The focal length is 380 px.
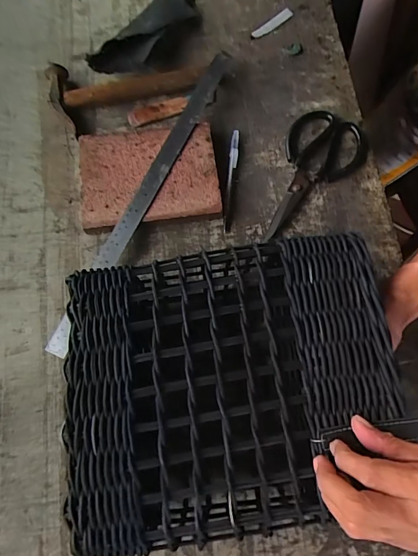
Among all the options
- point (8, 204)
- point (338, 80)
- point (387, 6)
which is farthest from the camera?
point (387, 6)

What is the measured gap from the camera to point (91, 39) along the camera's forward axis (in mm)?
600

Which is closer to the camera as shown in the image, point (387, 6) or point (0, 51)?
point (0, 51)

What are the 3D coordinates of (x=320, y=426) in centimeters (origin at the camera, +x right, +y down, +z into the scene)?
(9.4, 12.6, 31.8)

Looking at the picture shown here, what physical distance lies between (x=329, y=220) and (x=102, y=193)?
0.304m

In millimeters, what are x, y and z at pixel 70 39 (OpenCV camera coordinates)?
(-220, -379, 600)

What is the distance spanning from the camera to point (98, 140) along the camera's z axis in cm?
52.0

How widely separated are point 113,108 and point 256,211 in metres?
0.264

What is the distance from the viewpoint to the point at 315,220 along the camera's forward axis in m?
0.506

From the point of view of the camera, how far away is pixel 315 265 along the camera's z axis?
1.176ft

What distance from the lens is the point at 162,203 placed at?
49.1 centimetres

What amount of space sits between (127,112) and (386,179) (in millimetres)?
1122

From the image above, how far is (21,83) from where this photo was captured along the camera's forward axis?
577 mm

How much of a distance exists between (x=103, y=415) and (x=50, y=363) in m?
0.171

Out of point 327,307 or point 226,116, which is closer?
point 327,307

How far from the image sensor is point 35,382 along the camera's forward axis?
44.8cm

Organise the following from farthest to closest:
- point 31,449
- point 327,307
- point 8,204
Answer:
point 8,204 → point 31,449 → point 327,307

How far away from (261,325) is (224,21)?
52.6 cm

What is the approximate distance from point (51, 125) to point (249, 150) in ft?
0.949

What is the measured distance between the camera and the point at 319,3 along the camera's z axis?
2.046ft

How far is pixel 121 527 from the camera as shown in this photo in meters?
0.298

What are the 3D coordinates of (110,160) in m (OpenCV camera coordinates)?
(-0.132, -0.158, 0.508)

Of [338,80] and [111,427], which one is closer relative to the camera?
[111,427]
